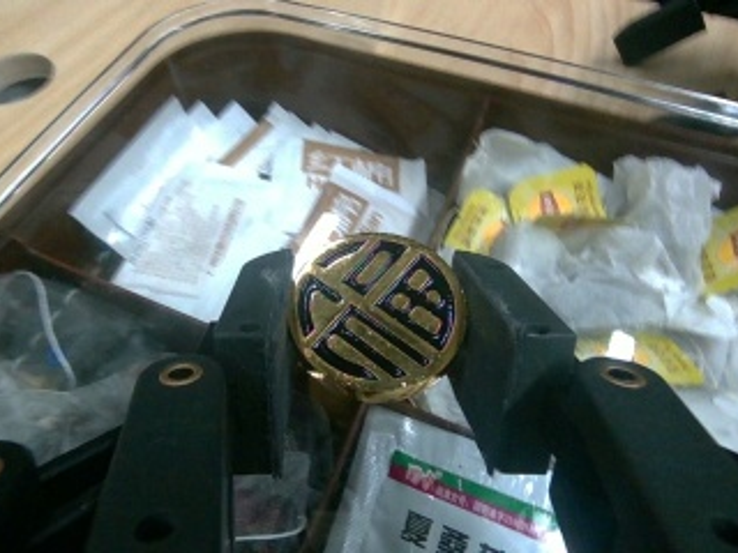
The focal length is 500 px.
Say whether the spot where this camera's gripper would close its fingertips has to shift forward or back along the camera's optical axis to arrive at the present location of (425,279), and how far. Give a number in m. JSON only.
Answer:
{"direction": "back", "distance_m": 0.018}

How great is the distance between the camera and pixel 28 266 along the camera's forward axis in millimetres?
152

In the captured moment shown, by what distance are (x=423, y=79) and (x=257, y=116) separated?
0.08 metres

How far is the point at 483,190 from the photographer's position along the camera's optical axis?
192 millimetres

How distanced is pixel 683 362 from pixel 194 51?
0.21 m

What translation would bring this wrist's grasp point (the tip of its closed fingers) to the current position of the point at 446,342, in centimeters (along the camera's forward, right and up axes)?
(-2.3, 1.4, -0.4)

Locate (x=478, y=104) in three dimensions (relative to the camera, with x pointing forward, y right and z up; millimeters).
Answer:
(198, 42, 67)

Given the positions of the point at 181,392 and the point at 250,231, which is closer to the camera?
the point at 181,392

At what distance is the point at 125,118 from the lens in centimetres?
18.5

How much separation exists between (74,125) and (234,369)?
0.475 ft

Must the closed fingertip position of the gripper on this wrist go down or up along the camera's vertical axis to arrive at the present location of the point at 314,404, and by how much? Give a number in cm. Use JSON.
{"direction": "down", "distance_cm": 2.7}

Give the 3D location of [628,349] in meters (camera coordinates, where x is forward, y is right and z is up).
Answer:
(0.159, 0.078, -0.022)

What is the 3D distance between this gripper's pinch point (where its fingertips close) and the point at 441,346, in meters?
0.03

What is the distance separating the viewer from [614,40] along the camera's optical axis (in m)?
0.30

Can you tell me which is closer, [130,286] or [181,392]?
[181,392]

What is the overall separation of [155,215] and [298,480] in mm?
121

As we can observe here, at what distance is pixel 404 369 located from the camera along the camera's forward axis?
8.9 centimetres

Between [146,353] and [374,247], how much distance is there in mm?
94

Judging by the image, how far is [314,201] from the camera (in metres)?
0.20

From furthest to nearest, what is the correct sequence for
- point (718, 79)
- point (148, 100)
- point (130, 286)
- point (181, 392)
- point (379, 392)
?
point (718, 79) → point (148, 100) → point (130, 286) → point (379, 392) → point (181, 392)

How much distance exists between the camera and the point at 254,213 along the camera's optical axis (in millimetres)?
190

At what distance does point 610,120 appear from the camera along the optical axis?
0.19m

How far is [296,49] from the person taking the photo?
0.21m

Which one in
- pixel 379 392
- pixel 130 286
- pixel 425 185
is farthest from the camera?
pixel 425 185

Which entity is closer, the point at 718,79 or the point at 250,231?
the point at 250,231

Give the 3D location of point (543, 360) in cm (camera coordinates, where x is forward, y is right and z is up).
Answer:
(7.7, 2.6, -1.3)
